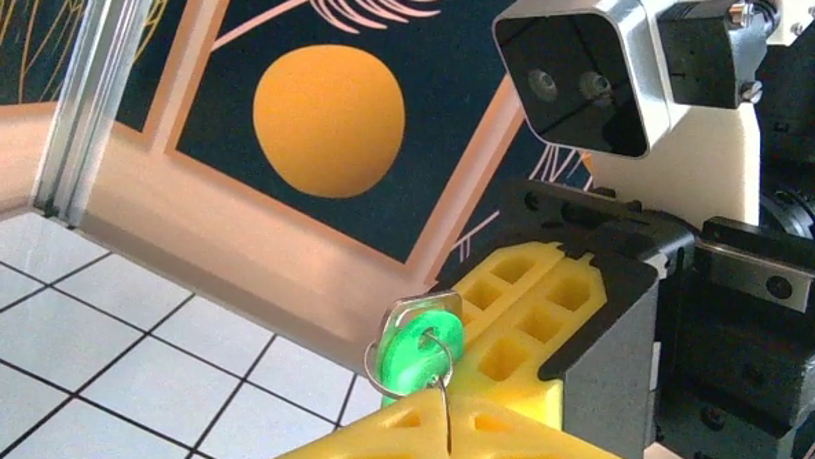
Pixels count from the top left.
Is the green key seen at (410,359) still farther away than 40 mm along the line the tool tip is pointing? No
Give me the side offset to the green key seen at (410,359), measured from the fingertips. I'd say 7 mm to the left.
